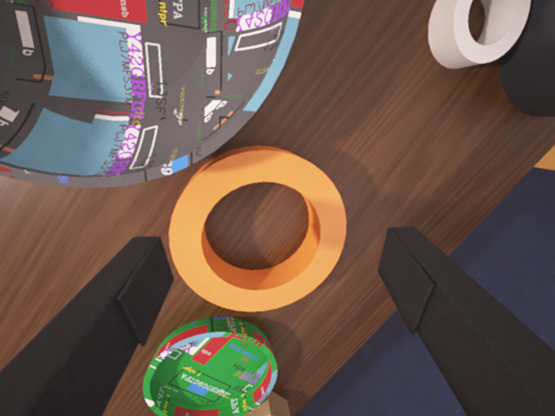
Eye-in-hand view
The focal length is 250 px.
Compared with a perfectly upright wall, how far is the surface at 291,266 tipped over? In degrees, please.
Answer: Roughly 0°.
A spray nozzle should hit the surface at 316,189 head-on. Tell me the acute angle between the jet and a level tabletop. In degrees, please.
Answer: Roughly 90°.
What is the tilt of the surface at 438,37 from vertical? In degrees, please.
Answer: Roughly 0°.
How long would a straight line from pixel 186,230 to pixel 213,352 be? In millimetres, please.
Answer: Roughly 122 mm.
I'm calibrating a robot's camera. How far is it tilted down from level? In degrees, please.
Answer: Roughly 67°.
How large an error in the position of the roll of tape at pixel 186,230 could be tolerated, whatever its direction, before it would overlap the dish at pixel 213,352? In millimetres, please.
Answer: Roughly 25 mm.
